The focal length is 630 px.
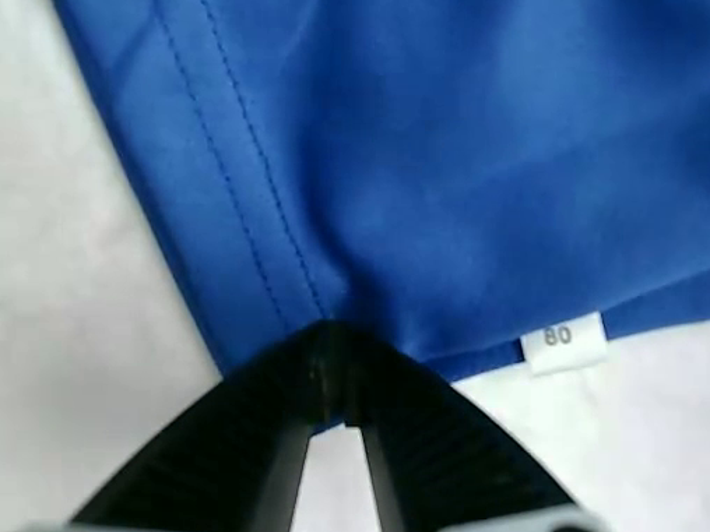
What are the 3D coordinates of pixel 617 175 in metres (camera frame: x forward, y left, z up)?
(0.109, -0.046, 0.016)

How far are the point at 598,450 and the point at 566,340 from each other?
23 mm

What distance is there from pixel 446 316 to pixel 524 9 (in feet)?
0.18

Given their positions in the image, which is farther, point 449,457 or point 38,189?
point 38,189

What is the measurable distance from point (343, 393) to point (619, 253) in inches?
2.18

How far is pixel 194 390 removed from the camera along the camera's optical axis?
128 mm

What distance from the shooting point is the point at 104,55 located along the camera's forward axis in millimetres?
112

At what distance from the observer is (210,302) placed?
121mm

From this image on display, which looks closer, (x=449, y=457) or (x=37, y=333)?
(x=449, y=457)

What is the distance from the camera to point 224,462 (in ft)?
0.30

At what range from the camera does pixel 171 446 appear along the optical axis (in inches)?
3.76

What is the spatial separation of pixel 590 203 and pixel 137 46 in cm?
8.4

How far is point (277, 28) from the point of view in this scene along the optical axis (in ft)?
0.36

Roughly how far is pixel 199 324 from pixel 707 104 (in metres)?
0.10

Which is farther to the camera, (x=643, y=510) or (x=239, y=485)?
(x=643, y=510)

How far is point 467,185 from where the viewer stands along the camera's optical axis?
11.2cm

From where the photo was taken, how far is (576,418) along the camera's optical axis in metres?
0.12

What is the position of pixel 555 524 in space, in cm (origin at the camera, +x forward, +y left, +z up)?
(7.8, -2.5, -3.2)

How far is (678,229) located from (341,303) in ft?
0.20

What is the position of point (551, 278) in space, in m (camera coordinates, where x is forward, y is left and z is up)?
(0.111, -0.035, -0.002)

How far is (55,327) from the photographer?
0.13 meters
